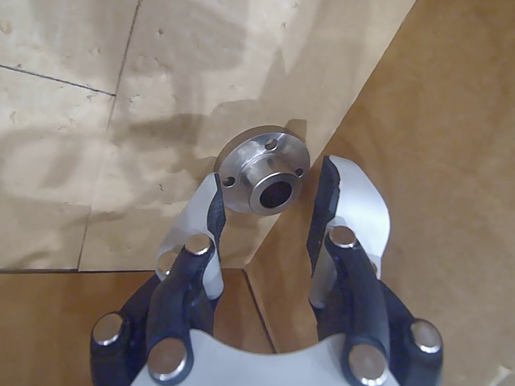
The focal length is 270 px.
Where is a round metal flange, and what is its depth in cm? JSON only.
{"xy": [262, 168], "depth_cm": 13.7}
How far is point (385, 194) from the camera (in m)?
0.126
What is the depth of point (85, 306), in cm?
13.7
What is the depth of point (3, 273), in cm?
12.9
